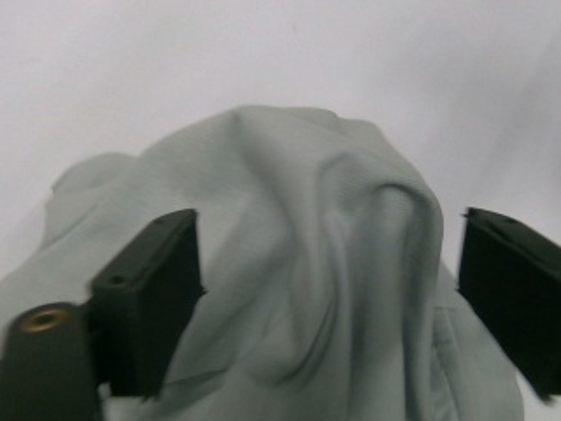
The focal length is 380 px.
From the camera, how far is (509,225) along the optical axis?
84 mm

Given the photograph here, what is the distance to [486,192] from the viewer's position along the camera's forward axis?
9.38 inches

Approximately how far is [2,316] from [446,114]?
11.26 inches

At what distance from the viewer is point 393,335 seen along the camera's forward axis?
0.169m

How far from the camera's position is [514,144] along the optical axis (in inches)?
9.71

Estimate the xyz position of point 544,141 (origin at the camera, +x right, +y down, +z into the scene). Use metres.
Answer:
(0.177, -0.046, 0.248)

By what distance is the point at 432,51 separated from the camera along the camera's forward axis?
0.262 meters

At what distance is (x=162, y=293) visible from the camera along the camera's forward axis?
0.076 metres

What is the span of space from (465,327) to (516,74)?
0.592ft

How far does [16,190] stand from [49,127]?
0.141 ft

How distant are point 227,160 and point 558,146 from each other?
22.0cm

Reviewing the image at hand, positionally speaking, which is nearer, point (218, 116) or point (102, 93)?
point (218, 116)

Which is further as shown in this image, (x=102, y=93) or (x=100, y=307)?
(x=102, y=93)

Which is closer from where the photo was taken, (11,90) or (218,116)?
(218,116)

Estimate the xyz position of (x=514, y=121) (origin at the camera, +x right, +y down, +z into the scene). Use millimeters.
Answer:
(158, -60, 251)

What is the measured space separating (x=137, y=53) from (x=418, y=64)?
0.189m

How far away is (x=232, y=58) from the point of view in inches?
10.03

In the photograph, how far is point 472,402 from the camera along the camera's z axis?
18.9 centimetres

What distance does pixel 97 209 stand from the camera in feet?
0.676

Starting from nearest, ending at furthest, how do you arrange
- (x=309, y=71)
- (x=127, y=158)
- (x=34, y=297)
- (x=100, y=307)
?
1. (x=100, y=307)
2. (x=34, y=297)
3. (x=127, y=158)
4. (x=309, y=71)

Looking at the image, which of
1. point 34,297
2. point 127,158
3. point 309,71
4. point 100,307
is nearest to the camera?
point 100,307

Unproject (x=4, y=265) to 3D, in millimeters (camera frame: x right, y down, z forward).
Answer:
(-155, 31, 217)

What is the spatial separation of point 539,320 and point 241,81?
8.74 inches
